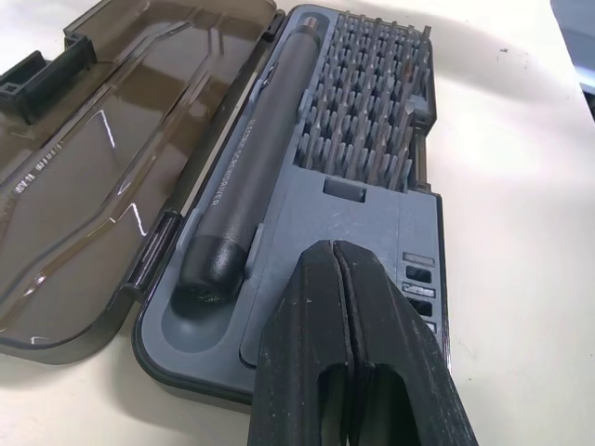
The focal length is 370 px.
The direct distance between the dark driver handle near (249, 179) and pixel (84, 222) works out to 2 inches.
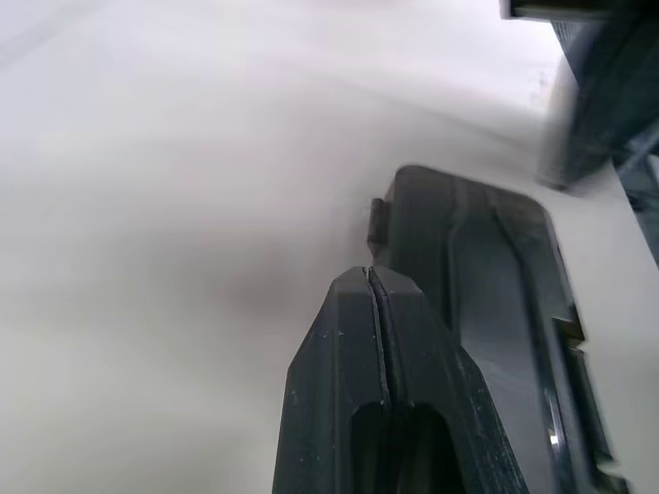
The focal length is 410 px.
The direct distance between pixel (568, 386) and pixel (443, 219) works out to 3 inches.
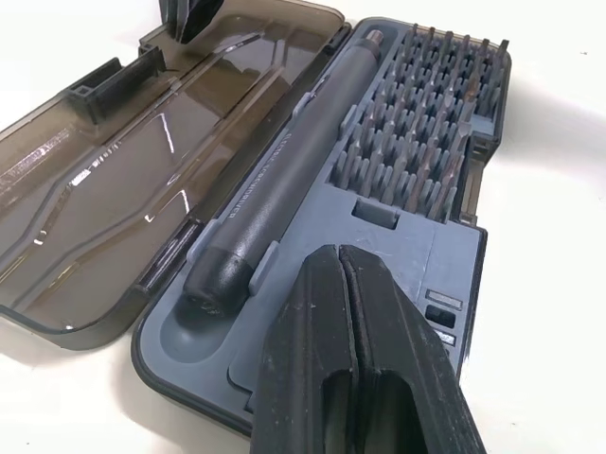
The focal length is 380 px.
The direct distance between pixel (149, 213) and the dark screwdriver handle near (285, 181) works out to 2 inches.
